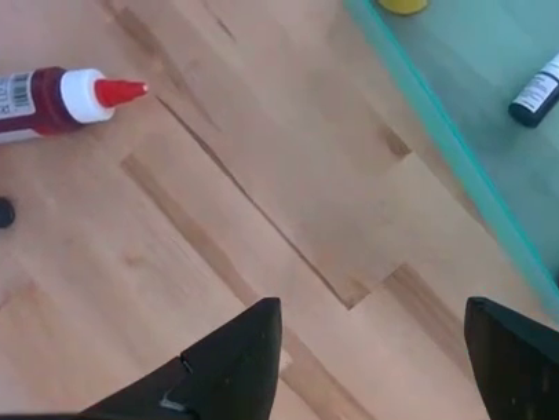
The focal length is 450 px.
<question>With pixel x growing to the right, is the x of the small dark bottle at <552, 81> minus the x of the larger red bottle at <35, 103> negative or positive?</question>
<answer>positive</answer>
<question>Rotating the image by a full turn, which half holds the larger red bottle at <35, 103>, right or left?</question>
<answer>left</answer>
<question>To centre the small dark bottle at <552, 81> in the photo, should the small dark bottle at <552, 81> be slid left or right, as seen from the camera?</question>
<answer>left</answer>
